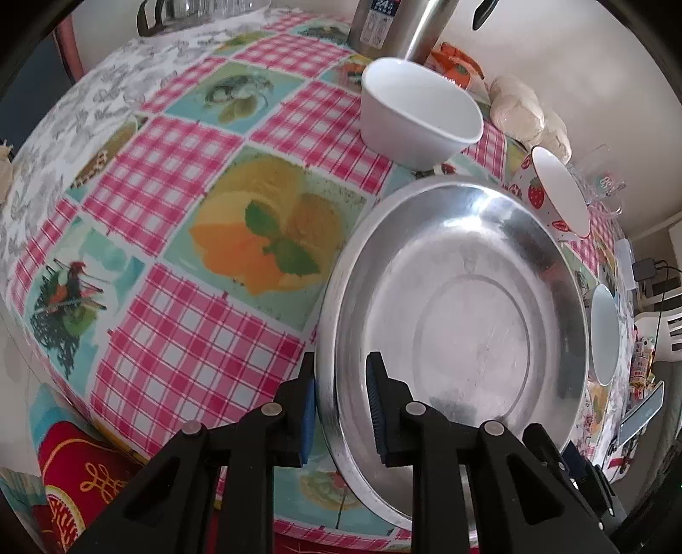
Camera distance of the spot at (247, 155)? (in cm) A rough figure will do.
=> 18
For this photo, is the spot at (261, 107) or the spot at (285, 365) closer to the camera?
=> spot at (285, 365)
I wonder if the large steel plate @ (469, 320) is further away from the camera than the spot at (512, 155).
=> no
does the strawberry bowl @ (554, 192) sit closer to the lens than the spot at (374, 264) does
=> no
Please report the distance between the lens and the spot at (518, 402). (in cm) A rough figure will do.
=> 15
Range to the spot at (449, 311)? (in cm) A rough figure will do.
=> 16
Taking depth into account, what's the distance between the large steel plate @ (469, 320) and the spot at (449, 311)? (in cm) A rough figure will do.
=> 2
